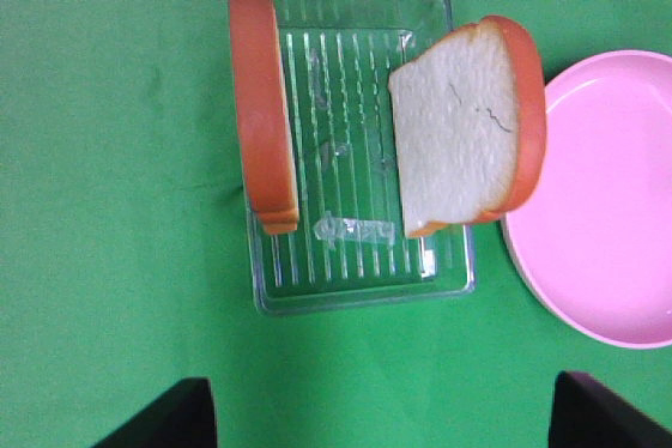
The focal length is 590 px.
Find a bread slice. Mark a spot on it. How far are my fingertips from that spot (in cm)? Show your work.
Where the fingertips would meet: pixel (380, 416), depth ≈ 12.1 cm
Bread slice: pixel (467, 101), depth ≈ 31.0 cm
Ahead = object depth - fingertip depth = 31.0 - 12.1 = 18.9 cm
Right of the fingertips ≈ 4.5 cm
Down from the fingertips ≈ -11.6 cm
Distance = √(ahead² + right² + down²) = √(18.9² + 4.5² + (-11.6)²) = 22.6 cm
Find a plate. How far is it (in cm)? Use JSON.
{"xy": [631, 240], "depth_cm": 44.8}
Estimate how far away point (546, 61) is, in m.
0.435
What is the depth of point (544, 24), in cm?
43.5
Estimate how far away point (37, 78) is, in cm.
34.6
